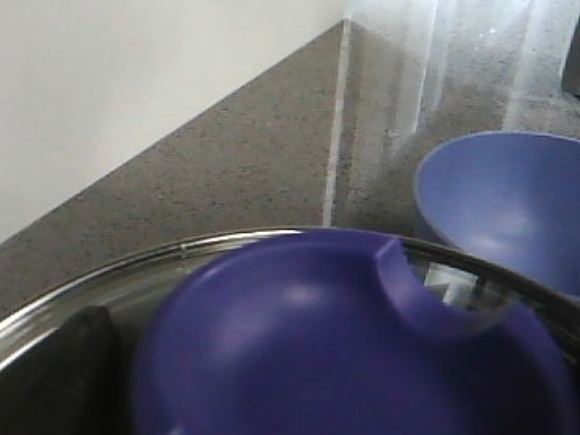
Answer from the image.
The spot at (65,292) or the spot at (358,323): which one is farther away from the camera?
The spot at (65,292).
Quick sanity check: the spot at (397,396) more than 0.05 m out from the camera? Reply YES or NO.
YES.
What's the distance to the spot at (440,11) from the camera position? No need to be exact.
~0.78 m.
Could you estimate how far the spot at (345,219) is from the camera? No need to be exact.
~0.47 m.
